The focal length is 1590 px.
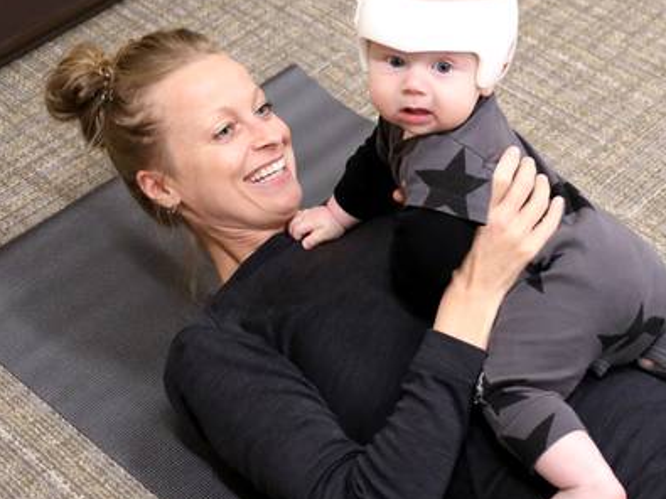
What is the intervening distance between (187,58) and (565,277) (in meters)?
0.54

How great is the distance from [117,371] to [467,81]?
0.73m

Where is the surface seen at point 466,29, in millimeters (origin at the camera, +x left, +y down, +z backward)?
(-131, -216, -1555)

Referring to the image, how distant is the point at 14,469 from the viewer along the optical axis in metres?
2.00

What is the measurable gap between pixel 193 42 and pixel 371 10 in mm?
375

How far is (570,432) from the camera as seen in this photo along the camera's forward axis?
1.57 meters

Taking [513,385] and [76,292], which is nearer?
[513,385]

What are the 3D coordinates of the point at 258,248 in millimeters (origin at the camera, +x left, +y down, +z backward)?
(87, -1, -1868)

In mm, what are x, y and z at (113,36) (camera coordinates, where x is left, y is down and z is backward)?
(370, -360, -2690)

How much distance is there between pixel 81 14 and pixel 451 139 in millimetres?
1256

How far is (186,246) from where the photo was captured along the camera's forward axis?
6.95 feet

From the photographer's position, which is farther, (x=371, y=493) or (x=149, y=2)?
(x=149, y=2)

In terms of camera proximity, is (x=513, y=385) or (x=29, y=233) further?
(x=29, y=233)

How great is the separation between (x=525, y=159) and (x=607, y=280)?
6.0 inches

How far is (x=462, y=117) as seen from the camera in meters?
1.62

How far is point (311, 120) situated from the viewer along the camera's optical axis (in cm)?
244

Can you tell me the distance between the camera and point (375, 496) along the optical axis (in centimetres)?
162

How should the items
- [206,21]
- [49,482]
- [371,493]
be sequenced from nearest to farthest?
[371,493] → [49,482] → [206,21]

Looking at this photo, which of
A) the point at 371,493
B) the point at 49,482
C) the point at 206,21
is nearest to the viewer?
the point at 371,493

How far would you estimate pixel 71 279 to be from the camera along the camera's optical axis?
222cm

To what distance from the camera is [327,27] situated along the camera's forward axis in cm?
269

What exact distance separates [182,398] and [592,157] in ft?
3.02

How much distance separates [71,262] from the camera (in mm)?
2246
